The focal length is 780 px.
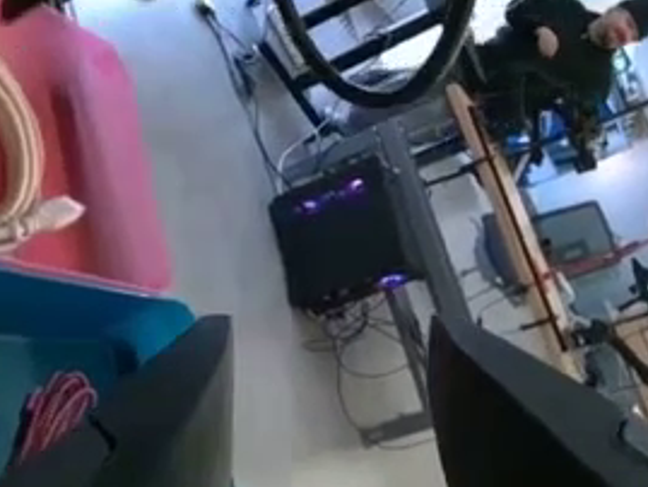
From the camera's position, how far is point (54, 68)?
1.789 feet

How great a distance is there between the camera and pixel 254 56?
3.488 meters

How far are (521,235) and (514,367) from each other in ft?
10.261

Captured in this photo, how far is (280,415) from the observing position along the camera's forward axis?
262.1 cm

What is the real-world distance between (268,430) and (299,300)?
1.853 ft

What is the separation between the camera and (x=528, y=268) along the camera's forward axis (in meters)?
3.150

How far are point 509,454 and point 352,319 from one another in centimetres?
315.1

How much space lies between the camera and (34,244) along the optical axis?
49.1cm

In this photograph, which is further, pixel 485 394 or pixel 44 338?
pixel 44 338

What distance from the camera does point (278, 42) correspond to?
11.585 feet

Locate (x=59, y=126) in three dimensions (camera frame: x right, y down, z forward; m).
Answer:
(-0.193, -0.085, 0.554)

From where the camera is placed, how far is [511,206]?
311.7 cm

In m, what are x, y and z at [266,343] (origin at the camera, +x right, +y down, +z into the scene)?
(-0.202, 0.339, 2.689)

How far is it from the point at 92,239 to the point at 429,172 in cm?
298.3

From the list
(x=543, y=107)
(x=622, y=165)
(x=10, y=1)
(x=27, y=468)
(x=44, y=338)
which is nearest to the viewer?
(x=27, y=468)

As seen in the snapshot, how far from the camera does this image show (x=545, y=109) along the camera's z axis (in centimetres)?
328.4

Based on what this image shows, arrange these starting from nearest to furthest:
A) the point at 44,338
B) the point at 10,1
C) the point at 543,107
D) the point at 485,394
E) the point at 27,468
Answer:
the point at 27,468
the point at 485,394
the point at 10,1
the point at 44,338
the point at 543,107

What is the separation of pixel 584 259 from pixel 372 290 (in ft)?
3.547

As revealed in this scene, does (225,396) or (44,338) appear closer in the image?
(225,396)

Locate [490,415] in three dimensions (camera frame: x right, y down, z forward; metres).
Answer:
(0.017, 0.018, 0.085)

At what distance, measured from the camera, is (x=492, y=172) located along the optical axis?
3130mm

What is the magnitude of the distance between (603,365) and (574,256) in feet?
1.717

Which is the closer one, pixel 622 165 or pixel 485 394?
pixel 485 394
